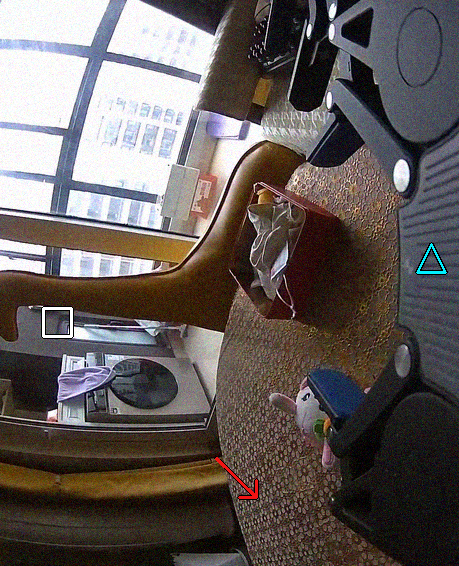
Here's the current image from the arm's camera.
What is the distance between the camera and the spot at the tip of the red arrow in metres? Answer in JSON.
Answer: {"value_m": 0.52}
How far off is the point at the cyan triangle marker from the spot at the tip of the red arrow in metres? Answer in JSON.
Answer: {"value_m": 0.64}
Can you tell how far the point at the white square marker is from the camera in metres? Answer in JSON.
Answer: {"value_m": 2.35}
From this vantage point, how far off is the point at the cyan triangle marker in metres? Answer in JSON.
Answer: {"value_m": 0.05}
